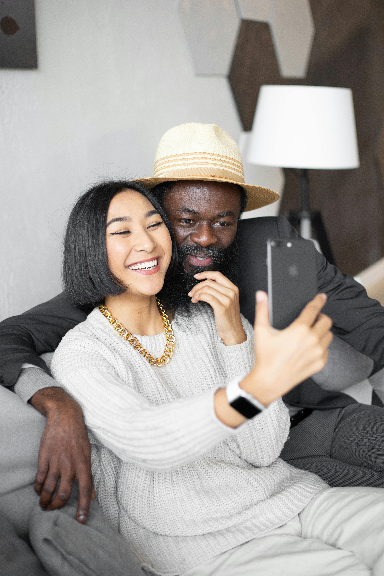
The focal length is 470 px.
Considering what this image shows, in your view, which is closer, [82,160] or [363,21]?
[82,160]

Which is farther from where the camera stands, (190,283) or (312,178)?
(312,178)

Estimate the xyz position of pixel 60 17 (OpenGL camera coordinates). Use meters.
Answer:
(-0.49, 1.01, -1.76)

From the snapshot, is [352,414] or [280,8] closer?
[352,414]

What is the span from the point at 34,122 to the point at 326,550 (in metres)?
1.62

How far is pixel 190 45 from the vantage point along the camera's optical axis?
2.30 m

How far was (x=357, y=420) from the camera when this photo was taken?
64.6 inches

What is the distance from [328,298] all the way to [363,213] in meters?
2.75

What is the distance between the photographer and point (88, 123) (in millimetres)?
1907

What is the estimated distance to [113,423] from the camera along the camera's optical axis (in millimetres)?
942

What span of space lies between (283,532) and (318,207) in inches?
114

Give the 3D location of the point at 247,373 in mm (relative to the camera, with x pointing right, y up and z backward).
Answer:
(153, -236, -1310)

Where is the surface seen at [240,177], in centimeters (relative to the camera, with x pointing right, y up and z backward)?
(16, 38, -160)

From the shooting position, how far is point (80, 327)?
3.98ft

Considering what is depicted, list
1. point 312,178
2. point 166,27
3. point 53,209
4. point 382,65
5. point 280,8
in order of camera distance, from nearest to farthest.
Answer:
point 53,209, point 166,27, point 280,8, point 312,178, point 382,65

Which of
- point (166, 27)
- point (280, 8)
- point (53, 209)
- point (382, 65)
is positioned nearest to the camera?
point (53, 209)

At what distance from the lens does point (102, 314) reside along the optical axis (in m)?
1.26

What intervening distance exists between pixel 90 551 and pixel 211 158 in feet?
3.79

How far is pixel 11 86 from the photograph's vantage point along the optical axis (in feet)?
5.39

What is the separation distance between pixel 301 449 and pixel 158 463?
2.83ft

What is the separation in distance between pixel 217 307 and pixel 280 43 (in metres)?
2.33

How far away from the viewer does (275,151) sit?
7.86 ft

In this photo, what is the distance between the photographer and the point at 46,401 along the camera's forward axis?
104cm
